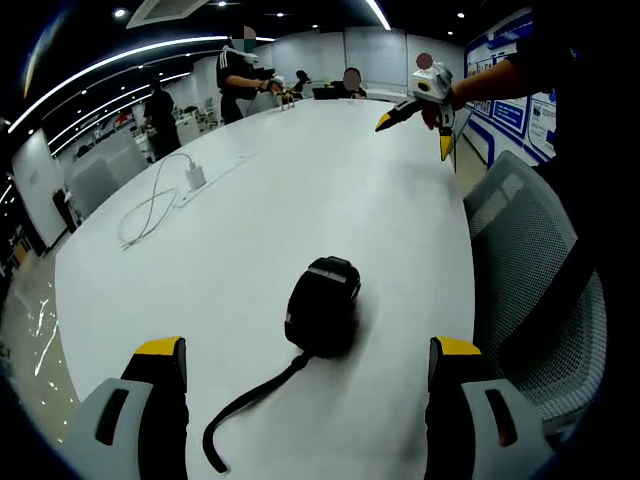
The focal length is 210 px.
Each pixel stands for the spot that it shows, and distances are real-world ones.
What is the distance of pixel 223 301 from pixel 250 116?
4.414 feet

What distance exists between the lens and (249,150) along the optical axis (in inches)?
24.77

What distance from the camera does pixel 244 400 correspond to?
0.477 ft

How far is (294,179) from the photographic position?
1.468 feet

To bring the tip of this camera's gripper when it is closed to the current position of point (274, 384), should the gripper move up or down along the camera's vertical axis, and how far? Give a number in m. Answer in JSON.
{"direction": "down", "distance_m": 0.073}

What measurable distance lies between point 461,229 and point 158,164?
3.697 ft

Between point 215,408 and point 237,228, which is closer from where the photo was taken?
point 215,408

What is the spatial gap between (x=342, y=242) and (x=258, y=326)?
6.42 inches

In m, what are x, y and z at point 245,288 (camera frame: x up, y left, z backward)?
(-0.055, 0.089, -0.256)

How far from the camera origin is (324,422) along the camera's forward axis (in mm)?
143

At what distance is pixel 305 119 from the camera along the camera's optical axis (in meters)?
0.915

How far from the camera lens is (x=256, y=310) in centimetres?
23.4

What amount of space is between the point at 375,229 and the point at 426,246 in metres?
0.084

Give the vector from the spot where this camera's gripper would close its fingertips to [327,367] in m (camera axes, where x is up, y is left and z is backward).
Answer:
(-0.062, -0.009, -0.068)

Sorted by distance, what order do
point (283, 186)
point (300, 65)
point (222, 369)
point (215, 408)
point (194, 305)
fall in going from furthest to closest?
1. point (300, 65)
2. point (283, 186)
3. point (194, 305)
4. point (222, 369)
5. point (215, 408)

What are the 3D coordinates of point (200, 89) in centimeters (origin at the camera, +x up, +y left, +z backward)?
(442.4, 325.3, -413.7)

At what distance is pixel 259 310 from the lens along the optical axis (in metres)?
0.234

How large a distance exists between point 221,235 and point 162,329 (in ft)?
0.597

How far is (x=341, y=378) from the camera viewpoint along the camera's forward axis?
6.86 inches

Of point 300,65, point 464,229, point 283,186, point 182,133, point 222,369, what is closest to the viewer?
point 222,369

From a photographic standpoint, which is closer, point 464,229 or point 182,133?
point 464,229

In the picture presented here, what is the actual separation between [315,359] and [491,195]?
424 millimetres

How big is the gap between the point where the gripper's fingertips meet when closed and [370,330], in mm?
113

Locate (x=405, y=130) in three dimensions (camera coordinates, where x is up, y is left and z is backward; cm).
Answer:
(48.6, -38.4, -74.4)

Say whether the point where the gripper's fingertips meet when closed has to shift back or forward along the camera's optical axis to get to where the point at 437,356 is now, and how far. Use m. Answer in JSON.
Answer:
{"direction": "back", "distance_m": 0.039}

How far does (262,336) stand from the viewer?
0.691 feet

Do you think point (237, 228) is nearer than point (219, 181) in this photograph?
Yes
